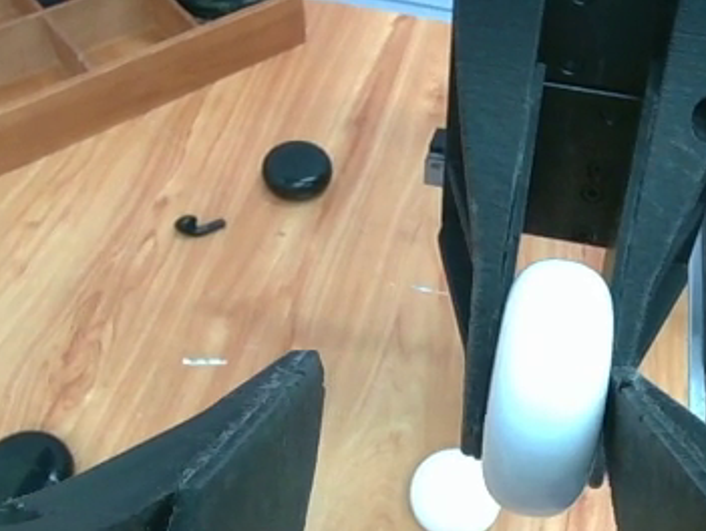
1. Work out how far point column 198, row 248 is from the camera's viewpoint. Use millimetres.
543 mm
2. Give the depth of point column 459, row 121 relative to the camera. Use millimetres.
170 mm
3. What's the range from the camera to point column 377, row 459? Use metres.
0.447 m
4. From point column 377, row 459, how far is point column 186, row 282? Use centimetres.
17.5 cm
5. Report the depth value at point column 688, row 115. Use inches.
6.2 in
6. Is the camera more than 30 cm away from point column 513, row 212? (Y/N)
N
